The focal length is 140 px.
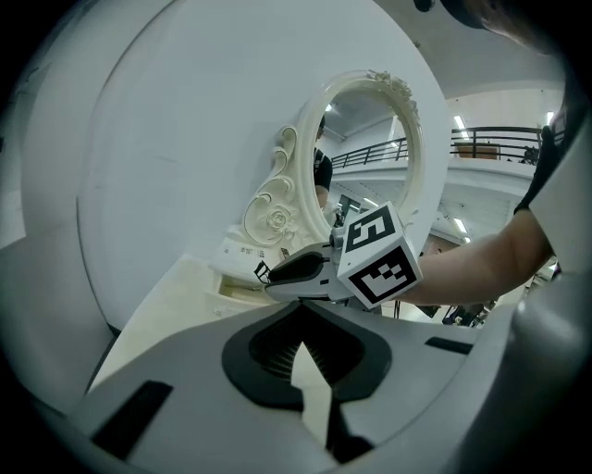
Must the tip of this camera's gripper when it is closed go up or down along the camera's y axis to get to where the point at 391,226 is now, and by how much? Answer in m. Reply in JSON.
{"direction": "up", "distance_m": 0.061}

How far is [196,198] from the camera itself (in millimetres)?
323

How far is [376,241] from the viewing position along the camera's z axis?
0.111 metres

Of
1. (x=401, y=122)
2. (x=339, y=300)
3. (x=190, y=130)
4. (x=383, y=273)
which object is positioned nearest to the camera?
(x=383, y=273)

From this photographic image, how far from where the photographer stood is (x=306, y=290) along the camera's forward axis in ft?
0.532

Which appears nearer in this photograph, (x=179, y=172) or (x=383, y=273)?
(x=383, y=273)

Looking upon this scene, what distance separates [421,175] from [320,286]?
25.81 inches

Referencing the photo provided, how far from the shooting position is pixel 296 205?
36.8 centimetres

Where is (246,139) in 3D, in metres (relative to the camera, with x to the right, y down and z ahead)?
(-0.134, -0.253, 0.316)

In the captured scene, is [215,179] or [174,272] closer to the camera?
[174,272]

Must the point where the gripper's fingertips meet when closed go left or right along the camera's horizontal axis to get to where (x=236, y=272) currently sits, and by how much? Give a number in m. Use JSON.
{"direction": "left", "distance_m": 0.123}

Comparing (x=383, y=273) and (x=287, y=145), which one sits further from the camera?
(x=287, y=145)

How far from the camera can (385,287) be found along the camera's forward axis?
0.115m

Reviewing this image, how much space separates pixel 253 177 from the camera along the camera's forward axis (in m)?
0.352

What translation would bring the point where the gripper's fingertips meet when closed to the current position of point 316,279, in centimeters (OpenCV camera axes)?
(1.6, 0.2, 5.8)

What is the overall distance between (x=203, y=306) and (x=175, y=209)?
286 mm

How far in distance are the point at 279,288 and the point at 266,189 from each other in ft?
0.814

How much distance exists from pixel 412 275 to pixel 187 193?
1.561ft

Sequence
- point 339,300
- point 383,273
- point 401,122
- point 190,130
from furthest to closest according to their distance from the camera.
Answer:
1. point 401,122
2. point 190,130
3. point 339,300
4. point 383,273

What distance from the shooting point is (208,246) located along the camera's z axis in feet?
1.203

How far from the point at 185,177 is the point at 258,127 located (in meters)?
0.236

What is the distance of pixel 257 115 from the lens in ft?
0.990

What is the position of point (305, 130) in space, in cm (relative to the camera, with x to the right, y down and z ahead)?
(2.1, -26.2, 30.2)

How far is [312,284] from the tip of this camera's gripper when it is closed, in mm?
56

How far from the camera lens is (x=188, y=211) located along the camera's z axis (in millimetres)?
325

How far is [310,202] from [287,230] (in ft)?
0.324

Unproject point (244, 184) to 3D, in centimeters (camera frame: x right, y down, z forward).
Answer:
(-14.1, -13.5, 35.1)
